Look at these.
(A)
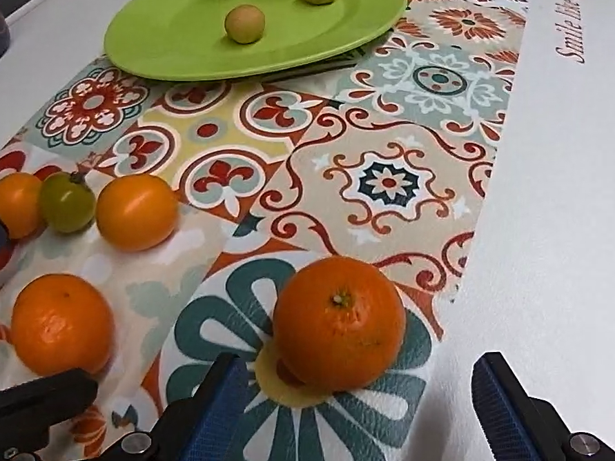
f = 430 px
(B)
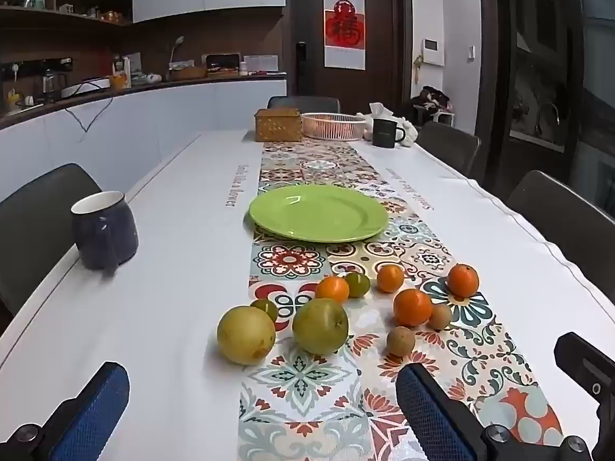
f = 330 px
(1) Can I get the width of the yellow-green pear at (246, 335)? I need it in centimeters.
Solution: 4.7
